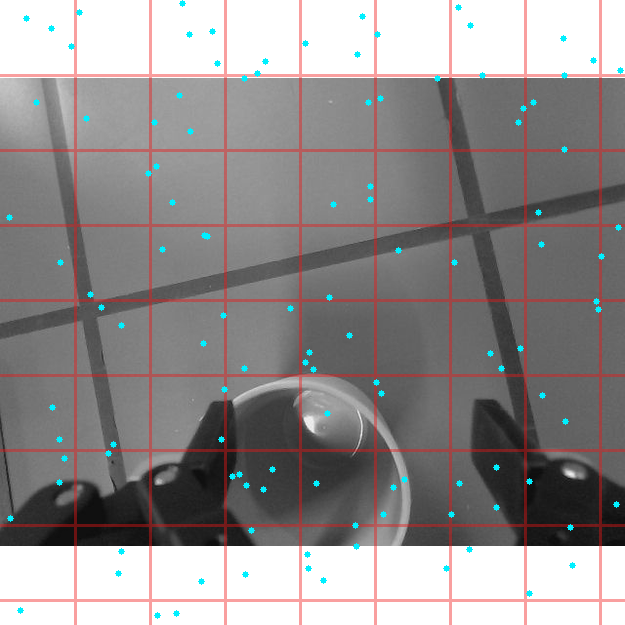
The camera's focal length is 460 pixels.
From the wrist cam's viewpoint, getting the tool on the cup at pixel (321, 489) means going down.
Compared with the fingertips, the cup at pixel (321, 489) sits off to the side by 1.2 centimeters to the left.
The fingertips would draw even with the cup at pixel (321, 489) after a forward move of 6.8 centimeters.
